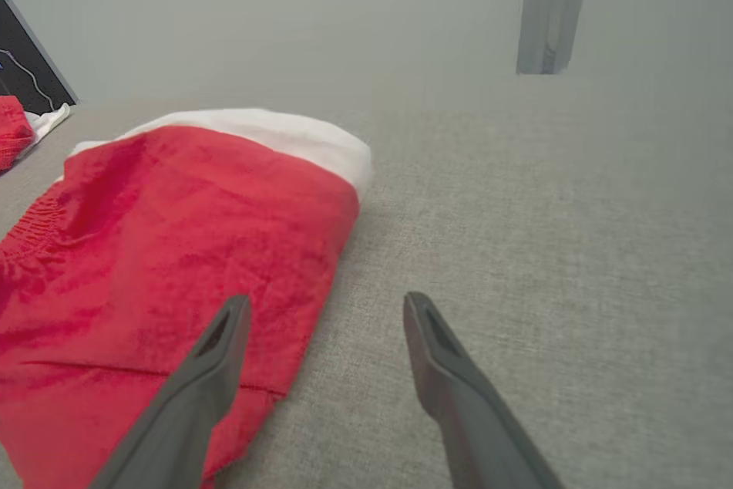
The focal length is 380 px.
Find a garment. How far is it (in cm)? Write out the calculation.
Location: (186, 217)
Endpoints: (2, 442), (369, 152)
Apparent span = sqrt((369 - 2)^2 + (442 - 152)^2) = 468 px
True span ≈ 16.1 cm
Depth = focal length * true span / apparent span = 380 * 16.1 / 468 = 13.1 cm
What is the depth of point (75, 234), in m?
0.170
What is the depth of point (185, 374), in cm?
7.7
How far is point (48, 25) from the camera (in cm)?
78.4
